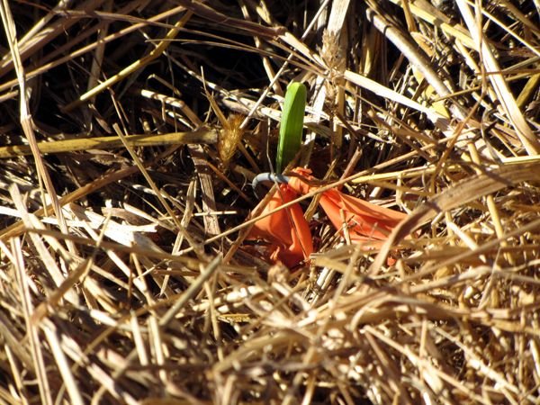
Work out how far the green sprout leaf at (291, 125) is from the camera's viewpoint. Approx. 40.9 cm.
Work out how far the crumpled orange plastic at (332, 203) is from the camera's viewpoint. Approx. 40.3 cm.
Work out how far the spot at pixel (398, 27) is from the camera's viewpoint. Approx. 42.4 cm.
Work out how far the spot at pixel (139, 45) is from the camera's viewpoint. Approx. 44.9 cm.
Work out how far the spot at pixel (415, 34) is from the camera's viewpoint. Approx. 41.8 cm.
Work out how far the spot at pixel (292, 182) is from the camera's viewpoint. Approx. 40.6 cm.
